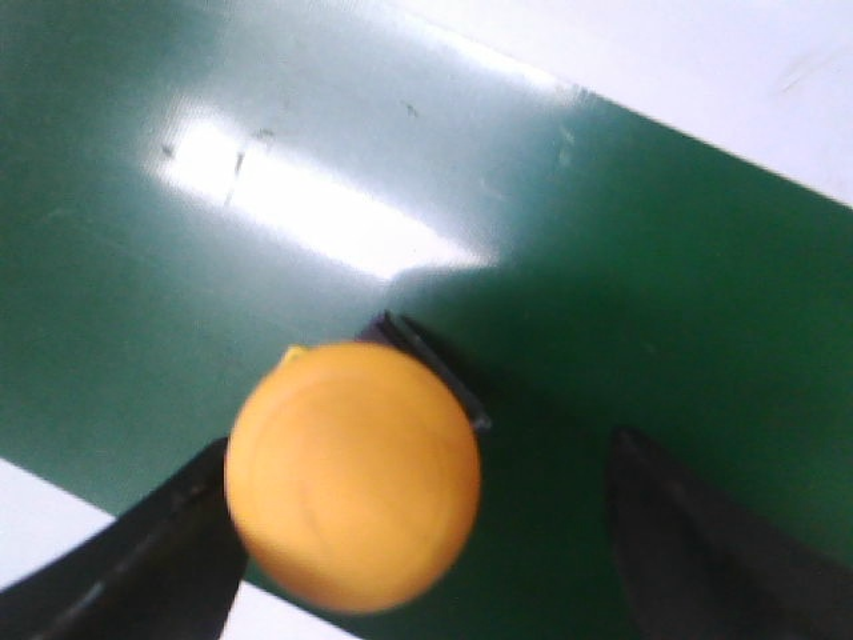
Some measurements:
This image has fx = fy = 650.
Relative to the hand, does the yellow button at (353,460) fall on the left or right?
left
